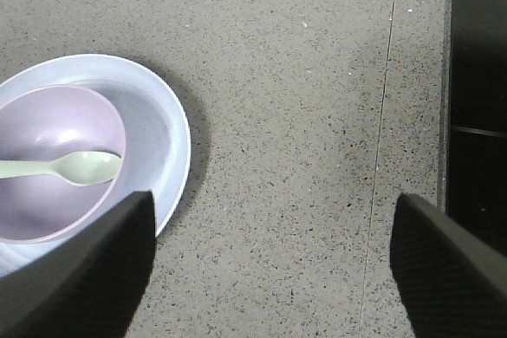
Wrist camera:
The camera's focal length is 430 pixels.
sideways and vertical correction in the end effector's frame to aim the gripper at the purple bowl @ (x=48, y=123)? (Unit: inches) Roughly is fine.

8 left / 3 down

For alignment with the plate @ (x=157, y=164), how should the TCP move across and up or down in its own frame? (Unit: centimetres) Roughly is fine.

11 left / 11 down

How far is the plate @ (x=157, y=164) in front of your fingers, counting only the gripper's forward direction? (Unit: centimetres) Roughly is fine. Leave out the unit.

25

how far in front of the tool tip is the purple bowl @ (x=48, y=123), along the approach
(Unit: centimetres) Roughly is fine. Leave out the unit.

28

